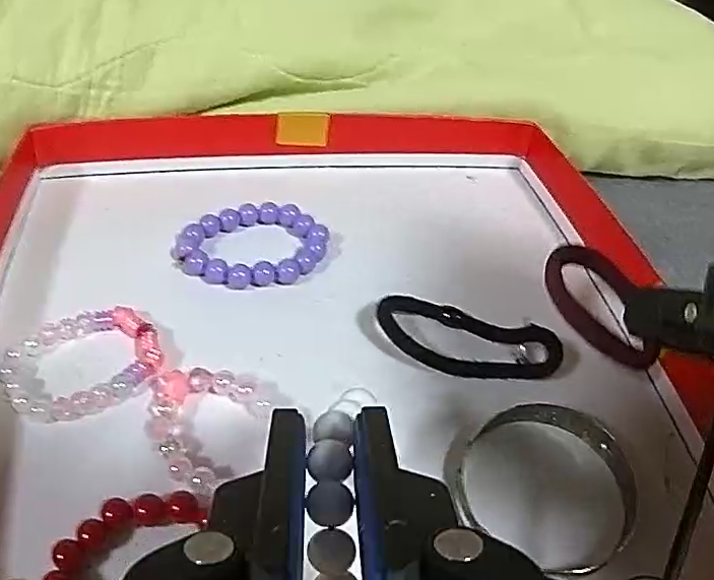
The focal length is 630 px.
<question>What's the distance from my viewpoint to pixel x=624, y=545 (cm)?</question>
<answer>It's about 17.2 centimetres away.</answer>
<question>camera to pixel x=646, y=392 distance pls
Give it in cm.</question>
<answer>About 22.5 centimetres.</answer>
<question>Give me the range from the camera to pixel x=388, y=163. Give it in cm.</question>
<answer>31.4 centimetres, roughly.</answer>
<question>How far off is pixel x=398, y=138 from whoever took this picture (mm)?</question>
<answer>310 millimetres, roughly.</answer>
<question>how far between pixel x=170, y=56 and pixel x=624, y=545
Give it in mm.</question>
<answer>It comes to 279 millimetres.</answer>
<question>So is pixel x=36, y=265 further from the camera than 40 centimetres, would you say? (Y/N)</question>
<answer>N</answer>
